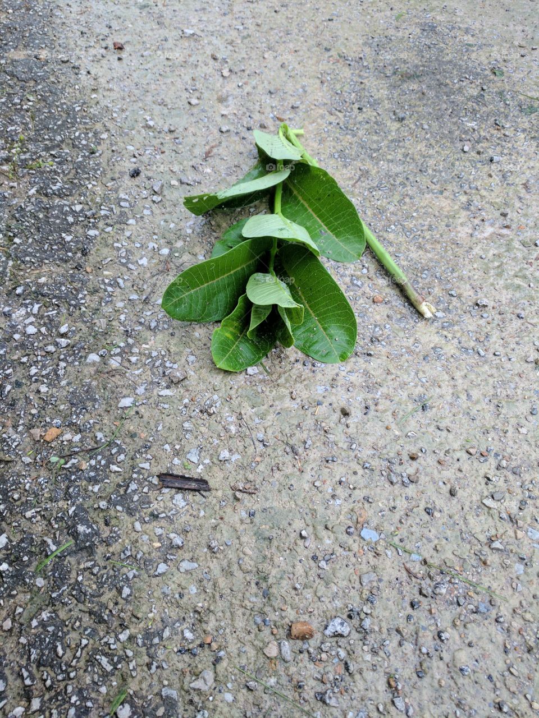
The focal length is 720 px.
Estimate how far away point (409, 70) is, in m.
0.94
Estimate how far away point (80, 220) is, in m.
0.79
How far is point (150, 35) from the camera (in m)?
0.97
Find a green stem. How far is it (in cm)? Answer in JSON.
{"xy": [376, 246], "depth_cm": 77.7}
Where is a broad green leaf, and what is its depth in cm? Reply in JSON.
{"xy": [320, 307], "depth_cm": 69.5}
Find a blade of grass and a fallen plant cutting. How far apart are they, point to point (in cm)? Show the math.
Blade of grass: pixel (446, 571), depth ≈ 61.1 cm
Fallen plant cutting: pixel (279, 263), depth ≈ 72.6 cm
Gap in the image plane ≈ 31.1 cm
Depth gap = 72.6 - 61.1 = 11.5 cm
Total distance = √(gap in the image plane² + depth gap²) = √(31.1² + 11.5²) = 33.2 cm
